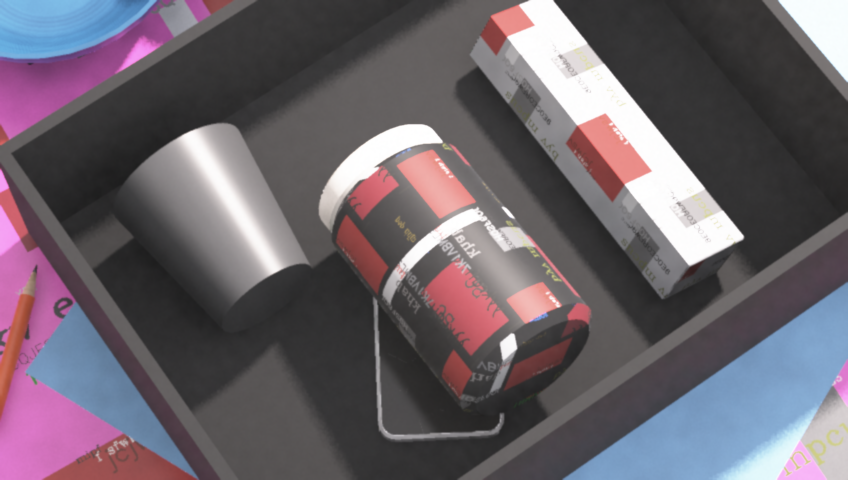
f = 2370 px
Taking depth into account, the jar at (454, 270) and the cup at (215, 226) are 0.14 m apart.
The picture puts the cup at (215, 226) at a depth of 1.30 m.
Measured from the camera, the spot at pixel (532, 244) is 1.29 m away.
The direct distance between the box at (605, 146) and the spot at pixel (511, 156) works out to 0.07 m.
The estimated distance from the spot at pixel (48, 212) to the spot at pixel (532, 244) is 0.26 m.
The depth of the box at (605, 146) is 1.34 m.
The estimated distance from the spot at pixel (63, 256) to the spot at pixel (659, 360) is 0.32 m.
